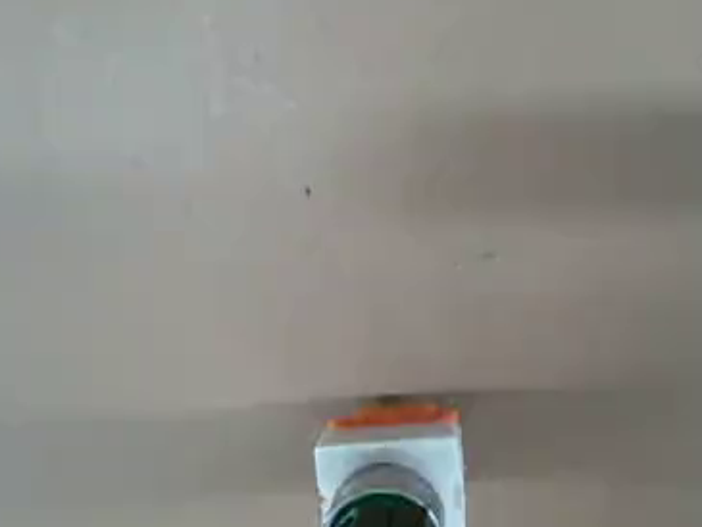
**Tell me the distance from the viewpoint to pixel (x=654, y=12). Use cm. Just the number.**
20.0

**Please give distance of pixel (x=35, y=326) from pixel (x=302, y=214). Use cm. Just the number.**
8.9

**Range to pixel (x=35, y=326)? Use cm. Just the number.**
23.6

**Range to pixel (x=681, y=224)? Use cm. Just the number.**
20.9

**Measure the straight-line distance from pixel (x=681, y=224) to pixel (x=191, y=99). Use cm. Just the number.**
14.5

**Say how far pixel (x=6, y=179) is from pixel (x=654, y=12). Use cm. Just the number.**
19.0

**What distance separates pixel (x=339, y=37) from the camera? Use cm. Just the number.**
21.1

